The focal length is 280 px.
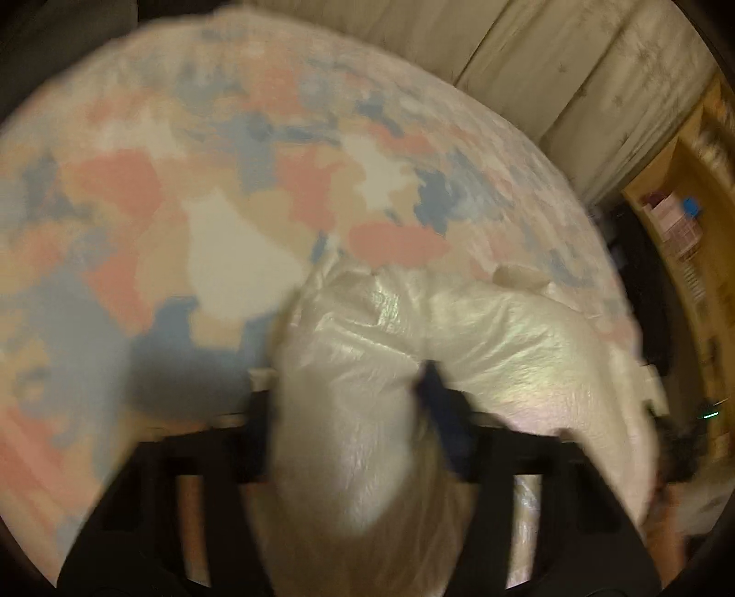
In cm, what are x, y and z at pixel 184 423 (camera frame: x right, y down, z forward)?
(-10.4, 7.6, 13.0)

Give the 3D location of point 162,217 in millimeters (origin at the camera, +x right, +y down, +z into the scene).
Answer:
(-161, -60, 182)

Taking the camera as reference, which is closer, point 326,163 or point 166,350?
point 166,350

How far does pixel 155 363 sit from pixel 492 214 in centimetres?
47.2

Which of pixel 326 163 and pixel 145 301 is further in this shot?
pixel 326 163

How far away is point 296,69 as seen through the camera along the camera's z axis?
42.4cm

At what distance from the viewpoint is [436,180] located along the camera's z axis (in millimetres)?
384

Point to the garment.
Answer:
[506, 331]

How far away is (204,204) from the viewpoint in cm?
20.5

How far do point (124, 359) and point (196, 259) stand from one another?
89 millimetres

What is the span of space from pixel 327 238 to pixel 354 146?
0.572 feet

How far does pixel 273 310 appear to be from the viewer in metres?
0.189

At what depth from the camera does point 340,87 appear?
0.440 metres

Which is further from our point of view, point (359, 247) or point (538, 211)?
point (538, 211)

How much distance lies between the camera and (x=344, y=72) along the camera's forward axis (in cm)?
50.3

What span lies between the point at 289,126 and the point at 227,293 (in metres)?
0.246

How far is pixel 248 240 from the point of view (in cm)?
20.8

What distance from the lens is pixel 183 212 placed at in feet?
0.633
